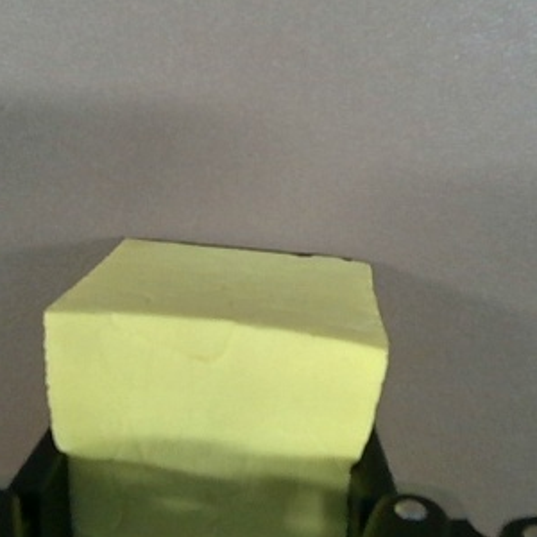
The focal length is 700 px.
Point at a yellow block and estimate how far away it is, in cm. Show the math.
Pixel: (213, 375)
Opposite edges: (54, 433), (367, 433)
Size in pixels = 367 - 54 = 313 px
Real size ≈ 5.8 cm
Distance from the camera = focal length · real size / size in pixels = 700 · 5.8 / 313 = 13.0 cm
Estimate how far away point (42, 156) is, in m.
0.18
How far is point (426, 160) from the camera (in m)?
0.18
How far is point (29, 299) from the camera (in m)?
0.19
